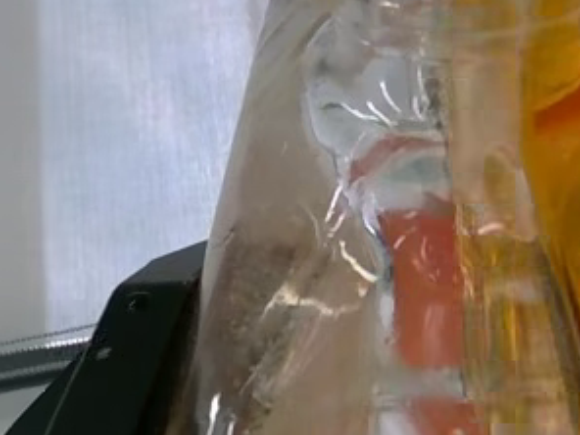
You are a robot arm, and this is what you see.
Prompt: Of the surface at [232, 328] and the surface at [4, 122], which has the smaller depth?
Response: surface at [232, 328]

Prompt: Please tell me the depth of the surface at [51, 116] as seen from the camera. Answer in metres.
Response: 0.710

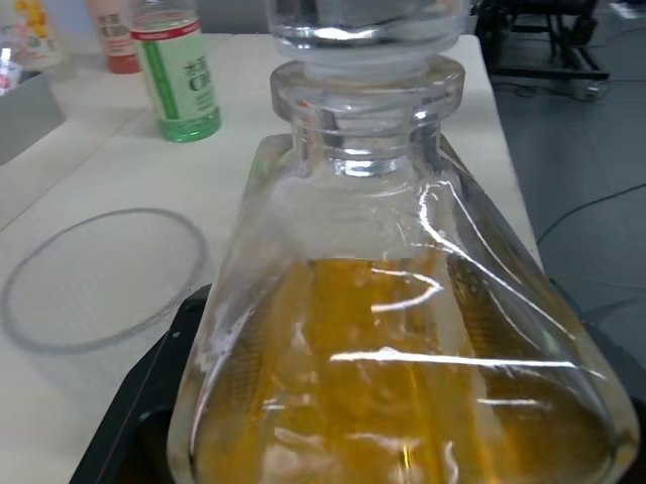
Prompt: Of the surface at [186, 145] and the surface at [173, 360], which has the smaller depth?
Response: surface at [173, 360]

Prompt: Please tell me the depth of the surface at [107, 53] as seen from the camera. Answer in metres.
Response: 0.532

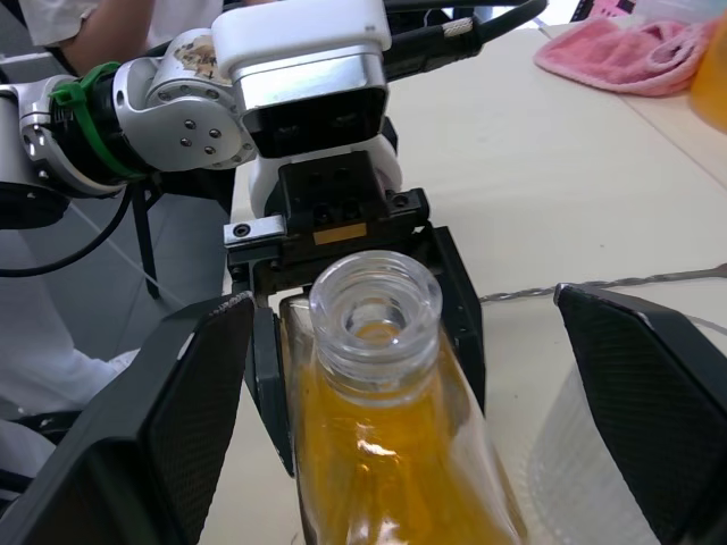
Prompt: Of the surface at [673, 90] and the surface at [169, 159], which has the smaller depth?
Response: surface at [169, 159]

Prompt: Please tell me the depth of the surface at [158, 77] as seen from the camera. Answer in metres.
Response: 0.213

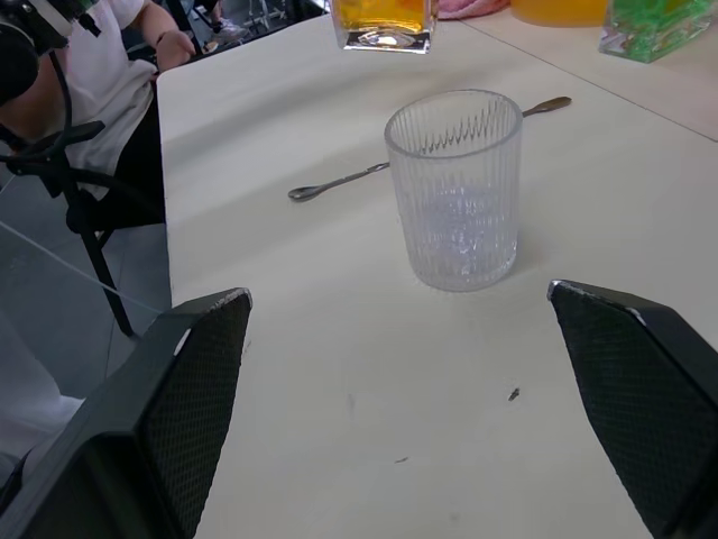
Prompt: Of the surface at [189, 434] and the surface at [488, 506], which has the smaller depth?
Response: surface at [189, 434]

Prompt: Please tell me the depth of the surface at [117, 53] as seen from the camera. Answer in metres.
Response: 0.918

